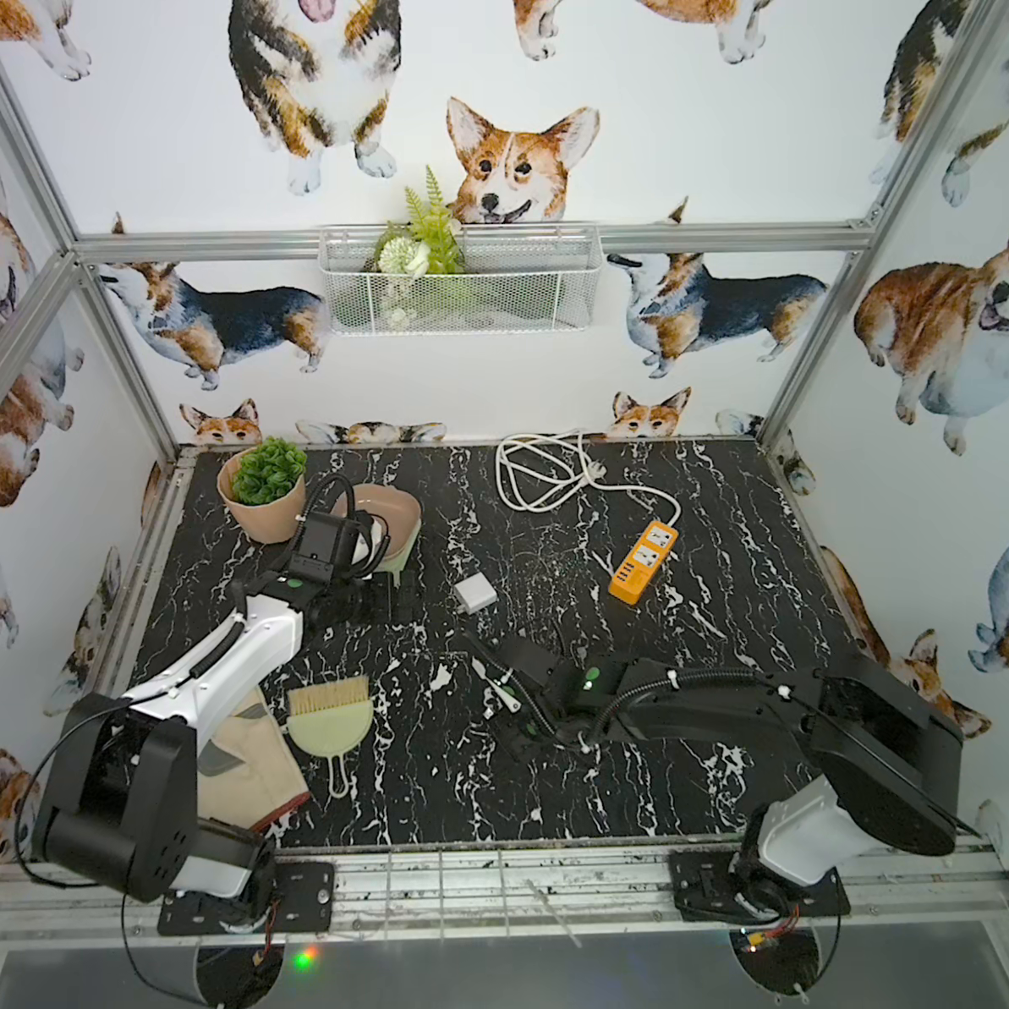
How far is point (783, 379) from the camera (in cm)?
117.4
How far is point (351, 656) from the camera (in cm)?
96.2
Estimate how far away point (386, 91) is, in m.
0.813
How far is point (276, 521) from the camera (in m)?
1.028
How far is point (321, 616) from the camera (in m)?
0.652
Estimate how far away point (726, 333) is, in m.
1.106
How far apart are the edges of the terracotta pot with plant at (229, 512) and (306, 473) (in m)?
0.134
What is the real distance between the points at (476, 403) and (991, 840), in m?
0.977
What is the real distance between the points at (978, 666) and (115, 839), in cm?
98.2
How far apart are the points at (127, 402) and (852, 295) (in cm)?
123.4
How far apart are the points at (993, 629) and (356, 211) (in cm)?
99.0
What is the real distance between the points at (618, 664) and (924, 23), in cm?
85.6
